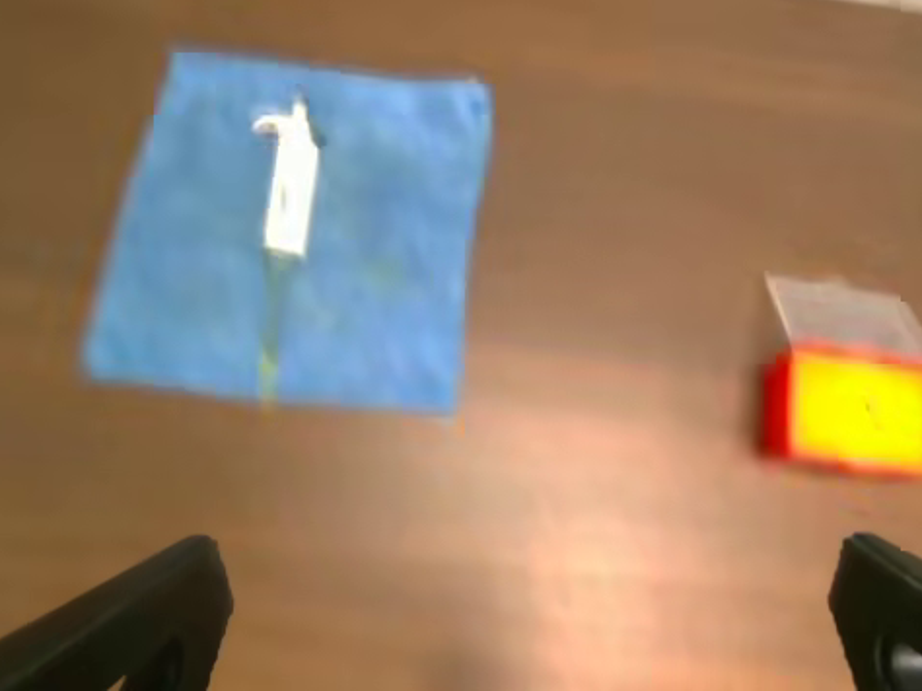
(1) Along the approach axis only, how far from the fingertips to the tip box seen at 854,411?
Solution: Still 33.9 centimetres.
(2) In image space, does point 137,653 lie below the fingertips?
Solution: Yes.
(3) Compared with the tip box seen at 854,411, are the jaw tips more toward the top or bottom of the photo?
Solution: The jaw tips are closer to the bottom edge than the tip box seen at 854,411.
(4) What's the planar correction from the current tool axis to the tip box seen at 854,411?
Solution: Move 23.0 centimetres to the right and 17.9 centimetres down.
